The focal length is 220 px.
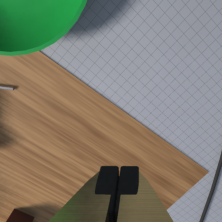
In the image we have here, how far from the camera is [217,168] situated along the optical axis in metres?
0.234

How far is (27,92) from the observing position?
219mm

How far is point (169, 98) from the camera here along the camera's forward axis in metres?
0.210

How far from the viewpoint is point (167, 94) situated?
0.209 m

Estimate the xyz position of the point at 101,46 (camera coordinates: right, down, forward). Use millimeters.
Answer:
(-8, -58, 197)

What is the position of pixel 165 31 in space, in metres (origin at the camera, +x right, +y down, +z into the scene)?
(0.049, -0.071, 0.187)

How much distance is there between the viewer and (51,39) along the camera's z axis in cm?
16.9

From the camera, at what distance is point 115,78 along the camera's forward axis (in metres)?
0.207

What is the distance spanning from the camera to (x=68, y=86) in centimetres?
21.3

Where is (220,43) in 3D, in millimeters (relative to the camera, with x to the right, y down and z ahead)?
(100, -61, 187)

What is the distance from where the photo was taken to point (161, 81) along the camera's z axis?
20.5 centimetres

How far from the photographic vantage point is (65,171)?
253 millimetres
